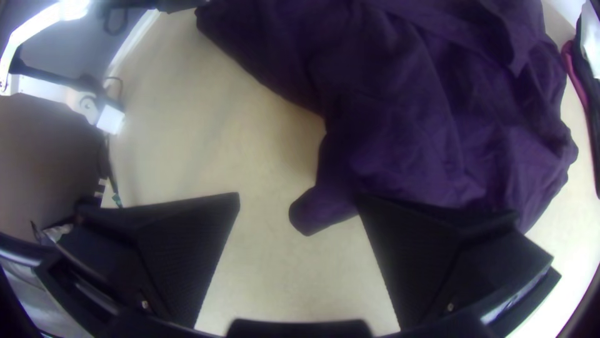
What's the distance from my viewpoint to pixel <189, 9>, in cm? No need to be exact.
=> roughly 40 cm
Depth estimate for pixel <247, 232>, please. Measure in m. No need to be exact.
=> roughly 0.18 m
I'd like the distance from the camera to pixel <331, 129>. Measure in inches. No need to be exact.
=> roughly 5 in
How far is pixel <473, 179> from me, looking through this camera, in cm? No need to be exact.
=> roughly 11 cm
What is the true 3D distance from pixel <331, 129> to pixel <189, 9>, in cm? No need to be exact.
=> roughly 51 cm
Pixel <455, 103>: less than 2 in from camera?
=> no
